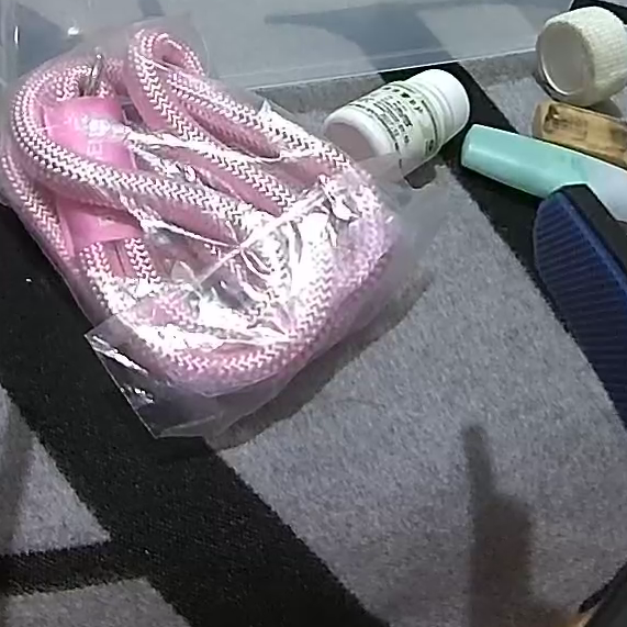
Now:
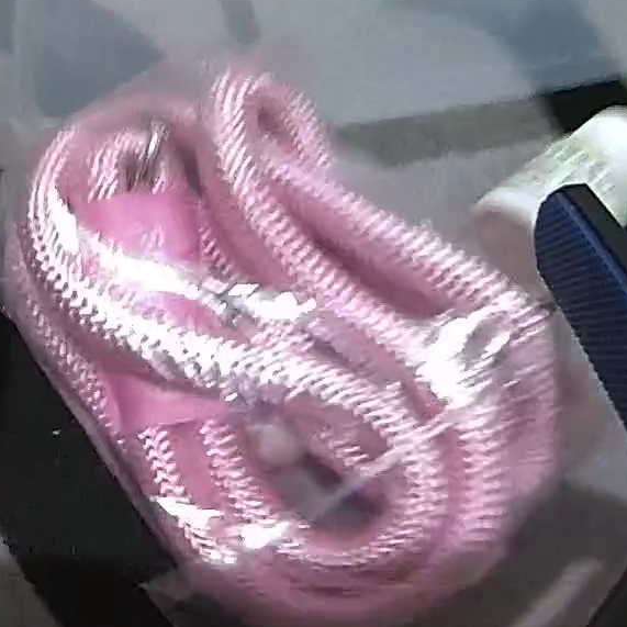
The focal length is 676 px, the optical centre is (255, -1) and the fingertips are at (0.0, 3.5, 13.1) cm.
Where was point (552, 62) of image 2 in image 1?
[399, 53]
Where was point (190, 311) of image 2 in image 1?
[118, 159]
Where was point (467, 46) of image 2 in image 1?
[328, 47]
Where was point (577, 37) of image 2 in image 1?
[421, 38]
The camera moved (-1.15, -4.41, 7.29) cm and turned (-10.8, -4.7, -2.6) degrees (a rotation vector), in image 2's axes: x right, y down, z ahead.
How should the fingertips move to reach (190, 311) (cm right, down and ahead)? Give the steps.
In image 1: (118, 159)
Lens distortion: large, but it mostly cancels out here
Corrected for the turn = (118, 159) rotated by (10.8, 4.7, 2.6) degrees = (174, 23)
Parallax in y = 23 - 311 = -288 px
Pixels from centre = 23 - (-1) = 24 px
Depth = (focal length × move down - pixels from centre × move ahead) / parallax = (676 × (-4.41) - 24 × 7.29) / (-288) = (-2981.16 - 174.96) / (-288) = -3156.12 / (-288) = 11.0 cm
Right of the camera ≈ -1.1 cm
Down from the camera ≈ 5.5 cm
From the fingertips = (right, down, depth) - fingertips = (-1.1, 5.5, 11.0) - (0.0, 3.5, 13.1) = (-1.1, 2.0, -2.1) cm
If I closed now, would that point be between the fingertips? maybe
